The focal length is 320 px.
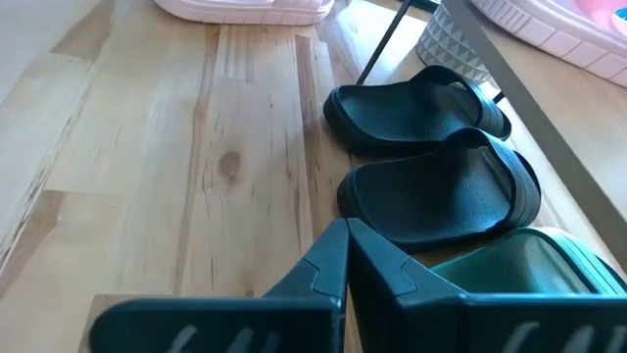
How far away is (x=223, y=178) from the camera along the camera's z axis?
0.248 meters

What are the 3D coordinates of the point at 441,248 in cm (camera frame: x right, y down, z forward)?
(10.7, 6.2, 27.7)

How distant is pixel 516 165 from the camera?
0.993 feet

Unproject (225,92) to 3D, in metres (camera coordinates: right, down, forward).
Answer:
(-0.089, -0.081, 0.303)

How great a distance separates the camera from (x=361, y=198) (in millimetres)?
252

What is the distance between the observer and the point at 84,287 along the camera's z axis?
0.577ft

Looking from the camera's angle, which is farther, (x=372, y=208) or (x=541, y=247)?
(x=541, y=247)

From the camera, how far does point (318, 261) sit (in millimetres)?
72

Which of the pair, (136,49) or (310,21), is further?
(310,21)

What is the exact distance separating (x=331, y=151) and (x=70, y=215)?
0.682 ft

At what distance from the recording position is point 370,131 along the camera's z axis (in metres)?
0.305

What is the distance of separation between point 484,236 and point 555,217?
179 mm

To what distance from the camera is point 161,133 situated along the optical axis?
0.821ft

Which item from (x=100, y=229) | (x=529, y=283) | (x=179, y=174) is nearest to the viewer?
(x=100, y=229)

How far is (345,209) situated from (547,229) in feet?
0.569

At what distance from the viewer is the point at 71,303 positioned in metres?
0.170

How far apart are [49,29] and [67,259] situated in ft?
0.701

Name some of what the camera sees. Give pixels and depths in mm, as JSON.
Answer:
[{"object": "black slides", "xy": [430, 147], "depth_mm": 333}]
